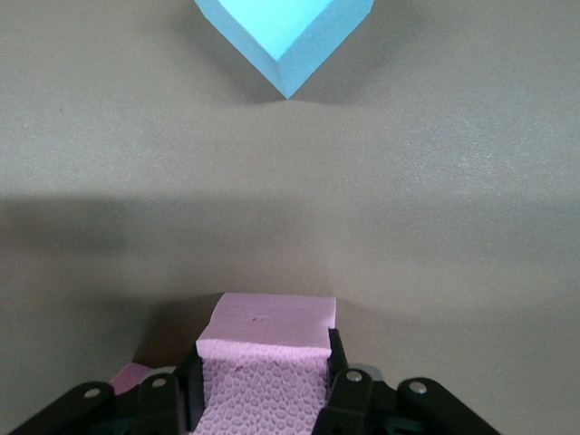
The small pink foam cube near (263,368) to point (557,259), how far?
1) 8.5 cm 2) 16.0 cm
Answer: 2
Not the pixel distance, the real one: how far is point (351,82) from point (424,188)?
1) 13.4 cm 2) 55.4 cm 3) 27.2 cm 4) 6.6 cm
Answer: 4
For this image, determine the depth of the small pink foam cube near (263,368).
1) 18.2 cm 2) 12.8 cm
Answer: 2
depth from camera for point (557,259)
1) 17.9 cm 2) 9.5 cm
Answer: 1
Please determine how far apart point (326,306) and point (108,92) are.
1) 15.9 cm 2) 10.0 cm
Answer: 1
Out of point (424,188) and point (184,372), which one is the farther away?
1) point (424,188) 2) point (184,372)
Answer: 1
